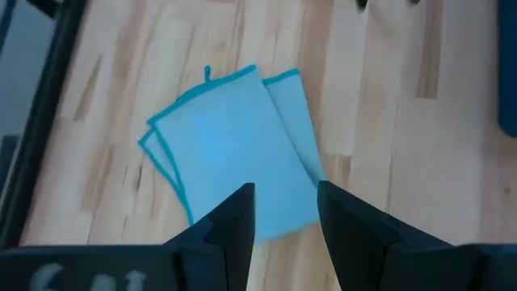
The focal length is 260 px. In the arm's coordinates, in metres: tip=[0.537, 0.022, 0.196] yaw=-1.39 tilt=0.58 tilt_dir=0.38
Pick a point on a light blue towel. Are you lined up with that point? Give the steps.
Light blue towel: at (218, 133)
Spot straight below the gripper: (293, 201)
Offset right in the image ≈ -0.090 m
Offset up in the image ≈ 0.082 m
Image right, in the arm's axes = (cos(yaw), sin(yaw)) = (cos(-1.39), sin(-1.39)) = (0.180, -0.984)
Image up, in the arm's axes = (-sin(yaw), cos(yaw)) = (0.984, 0.180)
Move = offset right · image right + offset up · image up = -0.090 · (0.180, -0.984) + 0.082 · (0.984, 0.180) = (0.064, 0.103) m
New position = tip + move = (0.537, 0.022) + (0.064, 0.103) = (0.601, 0.125) m
Length of the move = √(0.064² + 0.103²) = 0.121 m
Lined up (within 0.02 m)? 0.121 ≥ 0.02, so no
